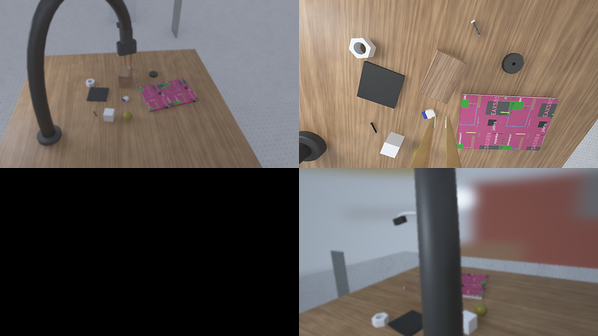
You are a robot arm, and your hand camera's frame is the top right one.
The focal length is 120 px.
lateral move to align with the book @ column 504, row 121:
right: 16.3 cm
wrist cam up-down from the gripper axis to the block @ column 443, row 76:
up: 5.4 cm
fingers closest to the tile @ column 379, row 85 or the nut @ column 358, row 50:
the tile
